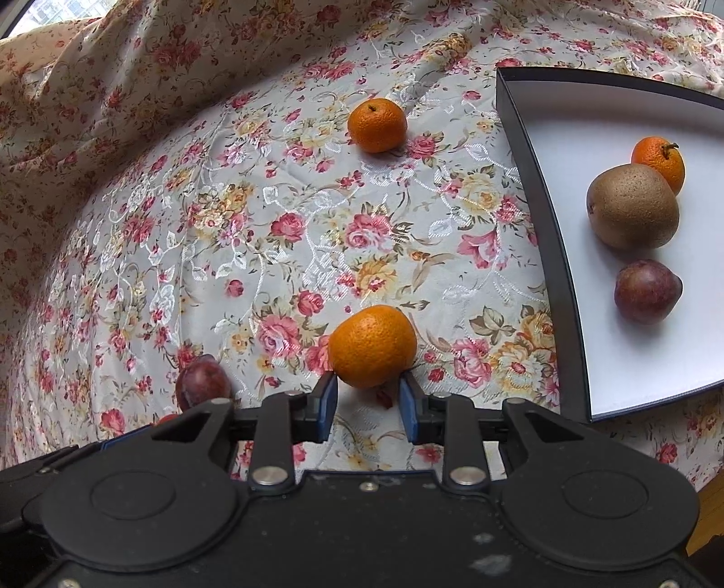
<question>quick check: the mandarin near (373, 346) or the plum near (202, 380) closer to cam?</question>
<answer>the mandarin</answer>
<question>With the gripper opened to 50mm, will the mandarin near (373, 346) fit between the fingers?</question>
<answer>yes</answer>
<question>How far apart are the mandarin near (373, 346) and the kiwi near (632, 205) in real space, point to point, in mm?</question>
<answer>about 148mm</answer>
